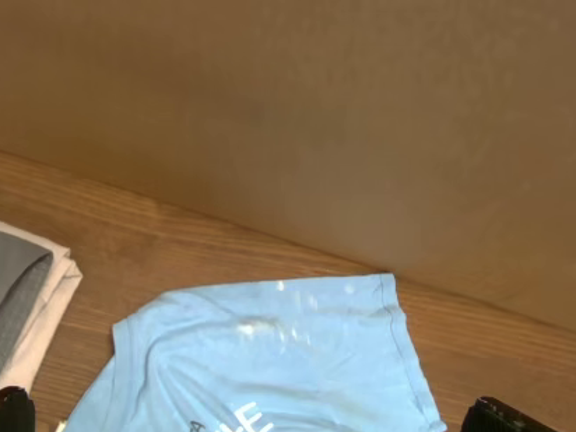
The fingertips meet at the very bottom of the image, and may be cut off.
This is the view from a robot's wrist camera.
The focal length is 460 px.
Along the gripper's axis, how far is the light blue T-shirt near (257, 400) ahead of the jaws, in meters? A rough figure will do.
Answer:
0.27 m ahead.
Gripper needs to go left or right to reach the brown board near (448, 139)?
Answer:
The brown board near (448, 139)? right.
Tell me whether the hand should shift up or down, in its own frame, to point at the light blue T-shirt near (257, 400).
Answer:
Go down.
